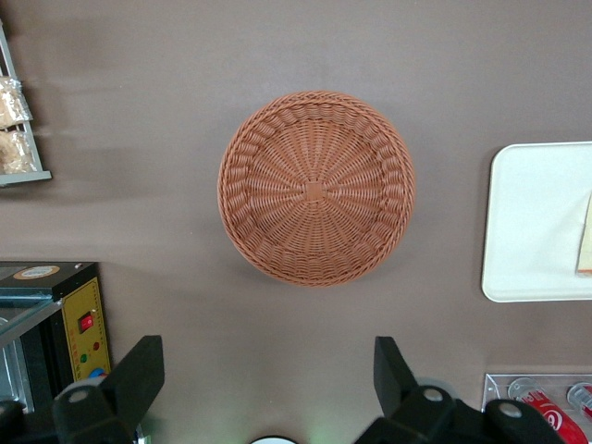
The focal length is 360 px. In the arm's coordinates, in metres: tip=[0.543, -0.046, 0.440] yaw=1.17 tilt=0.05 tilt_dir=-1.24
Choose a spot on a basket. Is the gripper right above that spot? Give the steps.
Basket: pixel (314, 190)
Where the gripper would land: (300, 206)
Error right in the image ≈ 0.024 m
Error up in the image ≈ 0.026 m
Image right, in the arm's axes = (cos(yaw), sin(yaw)) = (cos(1.17), sin(1.17)) = (0.390, 0.921)
Image up, in the arm's axes = (-sin(yaw), cos(yaw)) = (-0.921, 0.390)
Move = error right * image right + error up * image up = 0.024 * (0.390, 0.921) + 0.026 * (-0.921, 0.390) = (-0.015, 0.032) m
New position = tip + move = (0.543, -0.046) + (-0.015, 0.032) = (0.528, -0.014) m
Distance to move = sqrt((-0.015)^2 + 0.032^2) = 0.035 m
Lined up (within 0.02 m)? 0.035 >= 0.02, so no
